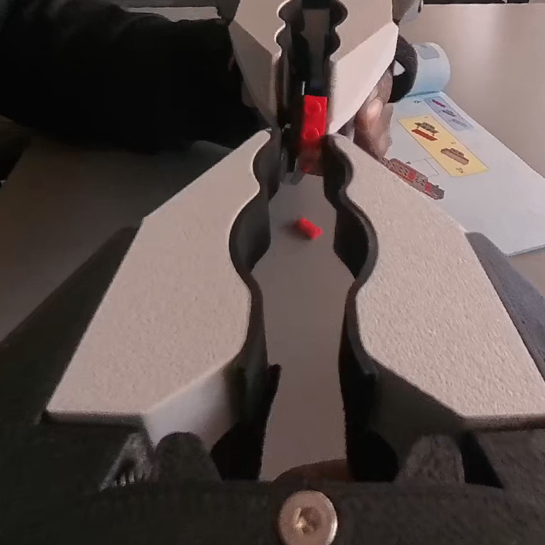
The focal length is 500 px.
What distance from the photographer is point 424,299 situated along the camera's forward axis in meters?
0.08

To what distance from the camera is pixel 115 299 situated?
0.08 m

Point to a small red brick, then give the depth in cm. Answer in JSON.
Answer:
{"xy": [312, 124], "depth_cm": 14.1}

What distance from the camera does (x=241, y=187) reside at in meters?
0.11

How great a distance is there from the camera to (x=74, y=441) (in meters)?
0.07

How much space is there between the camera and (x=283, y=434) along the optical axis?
22.5 cm

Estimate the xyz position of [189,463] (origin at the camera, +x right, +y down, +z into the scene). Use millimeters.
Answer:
(-9, 21, 64)

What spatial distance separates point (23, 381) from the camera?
74mm

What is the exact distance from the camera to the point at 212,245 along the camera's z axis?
0.09 metres

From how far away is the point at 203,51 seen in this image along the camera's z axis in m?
0.31

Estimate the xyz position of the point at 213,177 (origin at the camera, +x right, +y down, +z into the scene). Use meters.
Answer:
(-0.013, -0.022, 0.109)

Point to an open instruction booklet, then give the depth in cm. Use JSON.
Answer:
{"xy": [517, 199], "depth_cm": 32.2}
